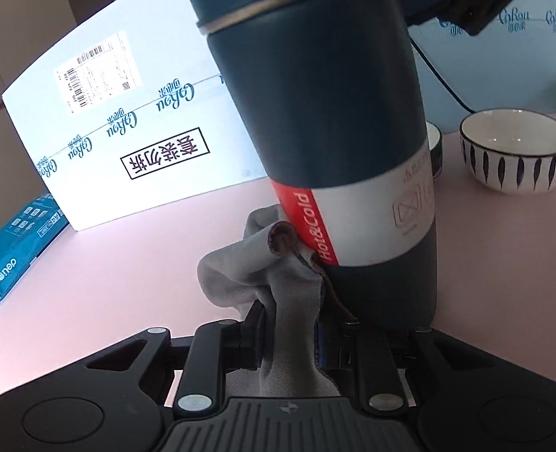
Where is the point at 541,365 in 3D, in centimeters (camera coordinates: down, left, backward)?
(7.4, -14.0, -11.9)

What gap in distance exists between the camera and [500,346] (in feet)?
0.459

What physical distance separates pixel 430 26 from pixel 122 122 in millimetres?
384

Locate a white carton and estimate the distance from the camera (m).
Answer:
[125, 123], 0.369 m

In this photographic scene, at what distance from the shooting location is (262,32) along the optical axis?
0.072 metres

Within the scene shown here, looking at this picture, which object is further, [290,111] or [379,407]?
[290,111]

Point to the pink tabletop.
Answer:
(95, 279)

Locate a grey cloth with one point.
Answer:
[247,271]

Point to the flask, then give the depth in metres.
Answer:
(326, 123), 0.086 metres

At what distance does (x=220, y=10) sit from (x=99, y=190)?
0.441 m

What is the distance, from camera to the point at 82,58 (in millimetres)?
314

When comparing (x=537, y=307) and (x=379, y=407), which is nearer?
(x=379, y=407)

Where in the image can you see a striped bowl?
(517, 151)

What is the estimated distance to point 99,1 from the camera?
253.7 centimetres

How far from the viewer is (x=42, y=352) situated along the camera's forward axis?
259 mm

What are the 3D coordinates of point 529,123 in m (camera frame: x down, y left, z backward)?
(-0.103, -0.246, -0.238)

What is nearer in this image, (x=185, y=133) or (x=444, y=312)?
(x=444, y=312)

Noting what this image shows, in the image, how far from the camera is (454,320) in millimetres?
166

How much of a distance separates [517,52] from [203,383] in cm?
45.0

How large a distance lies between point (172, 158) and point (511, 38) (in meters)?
0.456

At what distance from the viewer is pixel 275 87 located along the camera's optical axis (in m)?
0.082

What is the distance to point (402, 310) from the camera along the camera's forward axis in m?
0.131
